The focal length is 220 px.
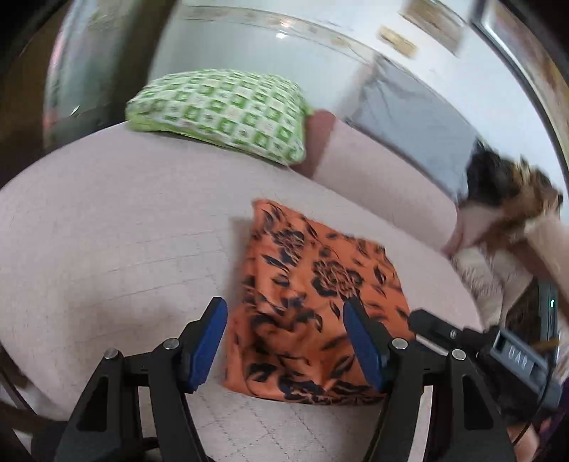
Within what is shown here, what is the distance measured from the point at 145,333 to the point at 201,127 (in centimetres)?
52.6

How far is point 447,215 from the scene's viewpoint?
2.589 feet

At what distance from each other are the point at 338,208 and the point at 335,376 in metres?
0.502

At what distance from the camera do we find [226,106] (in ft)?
1.623

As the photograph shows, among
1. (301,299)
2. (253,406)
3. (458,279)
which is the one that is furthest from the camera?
(458,279)

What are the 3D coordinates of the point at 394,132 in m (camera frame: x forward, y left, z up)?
(0.756, -0.466, 0.473)

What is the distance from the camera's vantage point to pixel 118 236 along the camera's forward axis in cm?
23.5

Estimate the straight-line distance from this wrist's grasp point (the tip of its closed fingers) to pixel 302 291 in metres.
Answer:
0.099

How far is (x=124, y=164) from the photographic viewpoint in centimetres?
35.5

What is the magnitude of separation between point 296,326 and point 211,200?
278 millimetres

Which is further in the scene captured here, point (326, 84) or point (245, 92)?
point (326, 84)

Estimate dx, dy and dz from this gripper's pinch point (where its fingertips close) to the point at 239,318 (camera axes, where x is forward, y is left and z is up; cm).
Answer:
(7.9, 4.5, -4.0)

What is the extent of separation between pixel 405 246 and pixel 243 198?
531 millimetres

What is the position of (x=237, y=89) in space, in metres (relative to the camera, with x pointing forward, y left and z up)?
(0.505, 0.134, 0.447)

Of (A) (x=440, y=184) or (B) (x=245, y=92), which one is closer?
(B) (x=245, y=92)

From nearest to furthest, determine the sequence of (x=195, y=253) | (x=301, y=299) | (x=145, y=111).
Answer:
(x=301, y=299), (x=195, y=253), (x=145, y=111)

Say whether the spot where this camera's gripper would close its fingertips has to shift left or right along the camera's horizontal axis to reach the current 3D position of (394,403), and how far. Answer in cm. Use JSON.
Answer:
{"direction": "right", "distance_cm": 3.3}

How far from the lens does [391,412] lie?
43 millimetres

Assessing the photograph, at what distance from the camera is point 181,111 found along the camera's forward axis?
45.3 cm

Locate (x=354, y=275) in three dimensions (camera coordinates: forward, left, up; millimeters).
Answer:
(289, -96, -42)

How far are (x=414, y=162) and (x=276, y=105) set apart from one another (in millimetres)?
645

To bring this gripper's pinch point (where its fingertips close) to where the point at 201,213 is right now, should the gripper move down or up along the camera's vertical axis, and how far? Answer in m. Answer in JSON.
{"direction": "up", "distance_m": 0.085}

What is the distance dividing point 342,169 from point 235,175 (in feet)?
1.345

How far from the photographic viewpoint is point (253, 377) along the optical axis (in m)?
0.168

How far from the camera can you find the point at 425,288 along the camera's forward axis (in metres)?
0.483

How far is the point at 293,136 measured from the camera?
0.578 meters

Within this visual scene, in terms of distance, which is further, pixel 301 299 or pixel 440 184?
pixel 440 184
